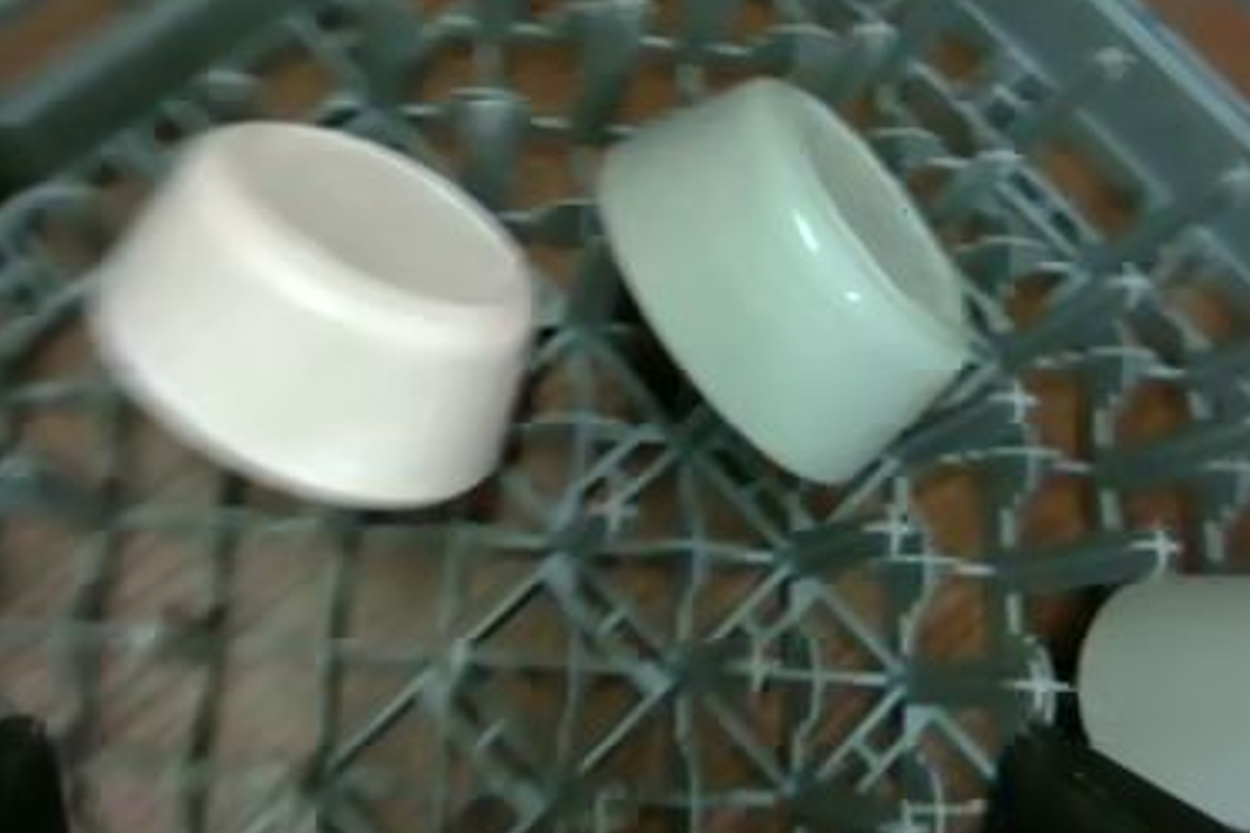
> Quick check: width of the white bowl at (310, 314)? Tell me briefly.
About 10.5 cm.
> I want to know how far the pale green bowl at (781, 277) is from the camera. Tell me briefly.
About 26.1 cm.
